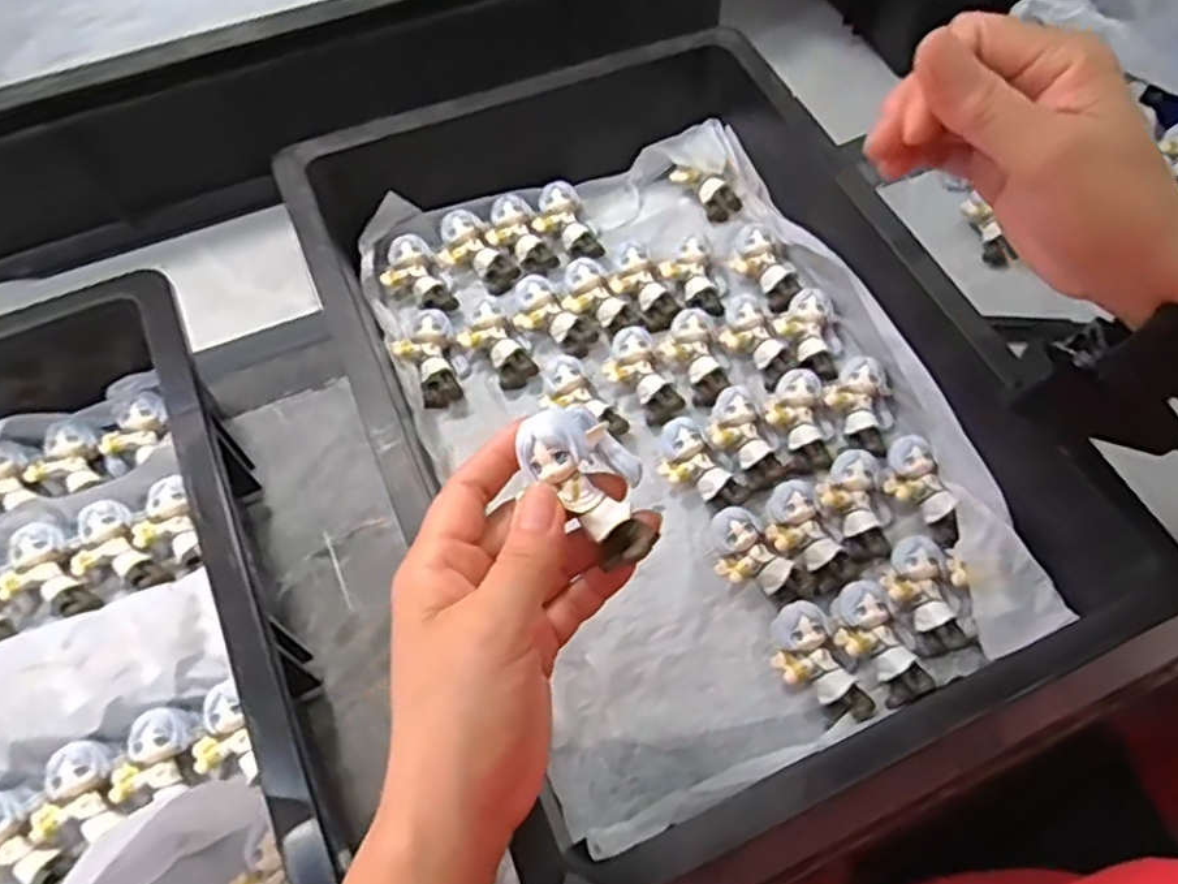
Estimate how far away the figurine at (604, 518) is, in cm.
29.1
